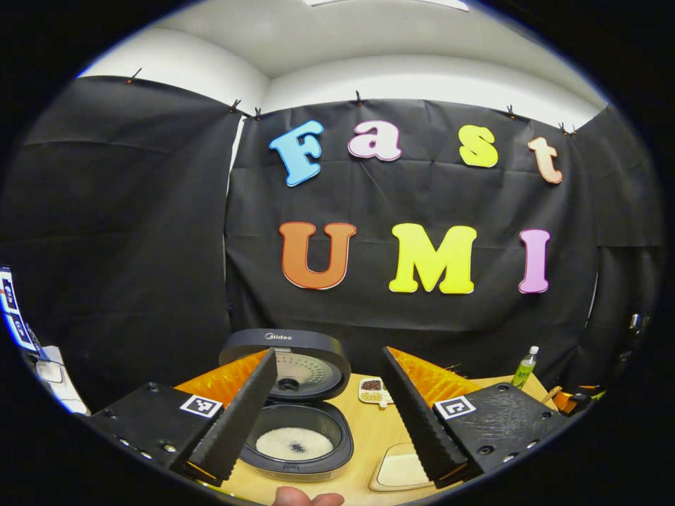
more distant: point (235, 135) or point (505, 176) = Point (235, 135)
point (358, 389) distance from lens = 582 mm
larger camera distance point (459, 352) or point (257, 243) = Point (257, 243)
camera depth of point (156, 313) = 619 mm
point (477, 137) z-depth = 708 mm
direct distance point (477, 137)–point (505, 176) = 226 mm
